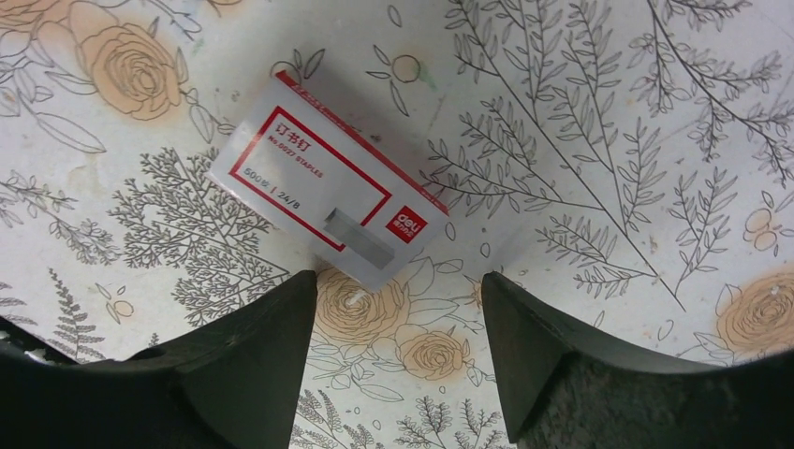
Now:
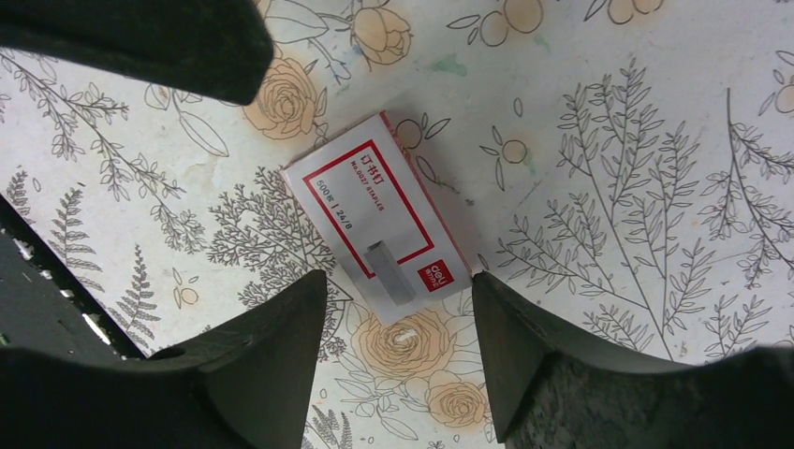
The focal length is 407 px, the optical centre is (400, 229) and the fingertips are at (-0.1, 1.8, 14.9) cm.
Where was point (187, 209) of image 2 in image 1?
[86, 218]
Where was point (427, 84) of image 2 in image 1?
[287, 15]
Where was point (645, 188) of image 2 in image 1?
[563, 75]
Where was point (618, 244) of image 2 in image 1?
[551, 146]
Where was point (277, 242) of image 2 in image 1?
[191, 231]
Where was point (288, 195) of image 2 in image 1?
[184, 178]
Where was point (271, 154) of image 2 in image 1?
[149, 138]
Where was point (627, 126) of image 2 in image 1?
[524, 7]
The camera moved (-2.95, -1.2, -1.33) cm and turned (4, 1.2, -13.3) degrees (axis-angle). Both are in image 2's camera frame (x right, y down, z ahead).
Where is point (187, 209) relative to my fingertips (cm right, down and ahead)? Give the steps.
In image 1: (86, 218)
Lens distortion: small
With the camera's turn undone = (86, 218) rotated by (-4, -1.2, 13.3) degrees = (82, 172)
Shift in x = 82 - 187 = -105 px
Pixels from centre = 82 - 400 = -318 px
Depth = (focal length · move right - pixels from centre · move ahead) / shift = (407 · (-2.95) - (-318) · (-1.33)) / (-105) = (-1200.65 - 422.94) / (-105) = -1623.59 / (-105) = 15.5 cm
Right of the camera = (x - centre x) · depth / focal length = (187 - 400) · 15.5 / 407 = -8.1 cm
Down from the camera = (y - centre y) · depth / focal length = (209 - 229) · 15.5 / 407 = -0.8 cm
Offset = (right, down, depth) - fingertips = (-8.1, -0.8, 15.5) - (-0.1, 1.8, 14.9) = (-8.0, -2.6, 0.6) cm
Between the fingers? no
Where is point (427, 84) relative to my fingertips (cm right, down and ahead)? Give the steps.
In image 1: (287, 15)
Lens distortion: small
With the camera's turn undone = (287, 15) rotated by (-4, -1.2, 13.3) degrees = (330, 29)
Shift in x = 330 - 427 = -97 px
Pixels from centre = 330 - 400 = -70 px
Depth = (focal length · move right - pixels from centre · move ahead) / shift = (407 · (-2.95) - (-70) · (-1.33)) / (-97) = (-1200.65 - 93.1) / (-97) = -1293.75 / (-97) = 13.3 cm
Right of the camera = (x - centre x) · depth / focal length = (427 - 400) · 13.3 / 407 = 0.9 cm
Down from the camera = (y - centre y) · depth / focal length = (84 - 229) · 13.3 / 407 = -4.7 cm
Offset = (right, down, depth) - fingertips = (0.9, -4.7, 13.3) - (-0.1, 1.8, 14.9) = (1.0, -6.5, -1.6) cm
Between the fingers? no
